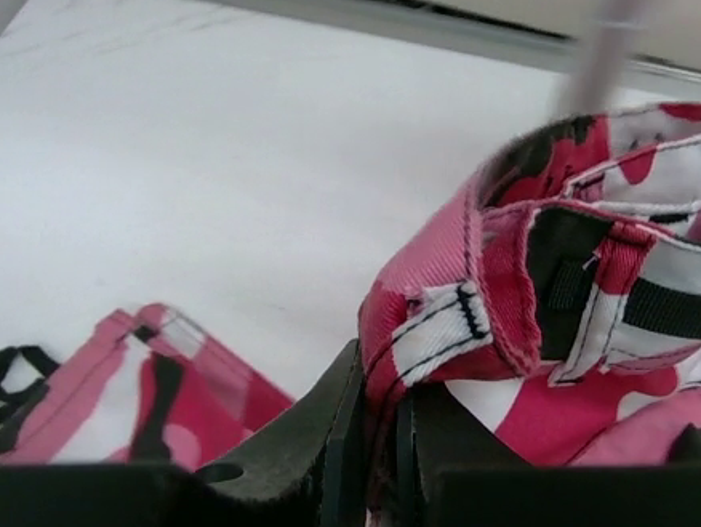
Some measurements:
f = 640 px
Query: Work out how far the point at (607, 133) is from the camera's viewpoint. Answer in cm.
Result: 14.0 centimetres.
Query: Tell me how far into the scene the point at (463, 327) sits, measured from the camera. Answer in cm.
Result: 10.7 centimetres.
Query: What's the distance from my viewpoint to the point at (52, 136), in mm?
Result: 579 millimetres.
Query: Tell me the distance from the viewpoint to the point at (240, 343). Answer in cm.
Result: 46.0 centimetres.
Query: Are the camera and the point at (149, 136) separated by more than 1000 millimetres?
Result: No.
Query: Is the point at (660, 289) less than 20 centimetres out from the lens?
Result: Yes.
